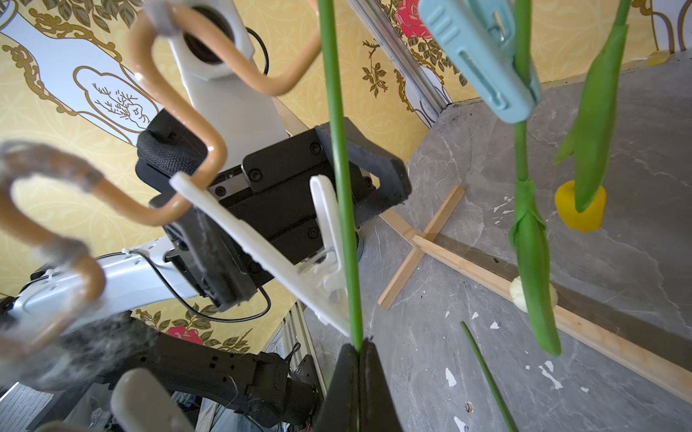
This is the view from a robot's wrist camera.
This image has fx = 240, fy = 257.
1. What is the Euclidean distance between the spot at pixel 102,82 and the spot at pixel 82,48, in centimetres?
5.8 centimetres.
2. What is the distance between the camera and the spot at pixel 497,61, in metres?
0.089 metres.
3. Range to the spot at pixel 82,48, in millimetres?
470 millimetres.
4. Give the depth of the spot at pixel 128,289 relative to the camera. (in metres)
0.277 metres.
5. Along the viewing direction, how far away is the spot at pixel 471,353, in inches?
12.7 inches.
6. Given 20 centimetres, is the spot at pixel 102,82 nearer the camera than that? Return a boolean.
False
